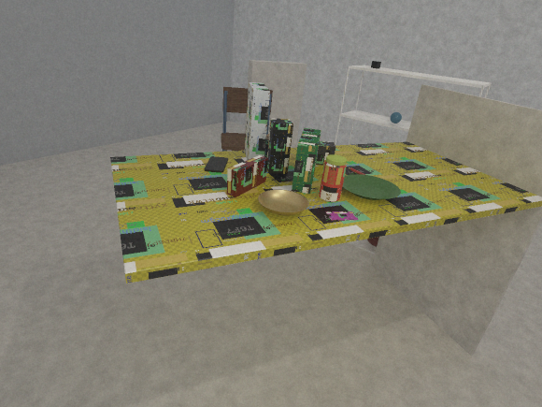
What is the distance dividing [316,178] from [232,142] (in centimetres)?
168.6

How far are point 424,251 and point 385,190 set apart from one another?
0.82 m

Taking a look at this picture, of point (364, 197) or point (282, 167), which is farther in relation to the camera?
point (282, 167)

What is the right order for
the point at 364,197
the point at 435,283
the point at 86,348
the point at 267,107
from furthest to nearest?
the point at 435,283 > the point at 86,348 > the point at 267,107 > the point at 364,197

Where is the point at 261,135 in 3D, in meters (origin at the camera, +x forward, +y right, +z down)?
(1.303, -0.036, -0.256)

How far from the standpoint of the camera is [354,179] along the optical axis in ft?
4.23

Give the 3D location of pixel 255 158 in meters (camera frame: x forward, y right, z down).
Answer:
(1.169, -0.052, -0.151)

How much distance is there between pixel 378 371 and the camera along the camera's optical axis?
1.55 meters

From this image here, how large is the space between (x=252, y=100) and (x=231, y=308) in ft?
3.57

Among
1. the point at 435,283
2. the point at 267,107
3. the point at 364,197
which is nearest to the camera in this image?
the point at 364,197

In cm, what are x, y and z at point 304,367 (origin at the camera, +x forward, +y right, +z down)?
(153.7, 14.8, 72.5)

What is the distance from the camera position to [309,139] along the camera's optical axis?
115.8 cm

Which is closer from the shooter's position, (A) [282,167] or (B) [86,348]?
(A) [282,167]

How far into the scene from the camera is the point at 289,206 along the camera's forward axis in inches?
41.85

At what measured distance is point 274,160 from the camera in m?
1.28

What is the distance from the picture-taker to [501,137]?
57.30 inches

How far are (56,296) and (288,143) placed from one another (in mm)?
1453

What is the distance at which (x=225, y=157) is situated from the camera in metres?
1.39

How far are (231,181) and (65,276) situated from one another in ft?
4.58

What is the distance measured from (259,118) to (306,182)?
313 millimetres

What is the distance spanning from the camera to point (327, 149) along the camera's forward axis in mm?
1406

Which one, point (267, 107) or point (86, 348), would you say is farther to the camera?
point (86, 348)

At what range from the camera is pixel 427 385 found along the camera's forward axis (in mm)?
1514
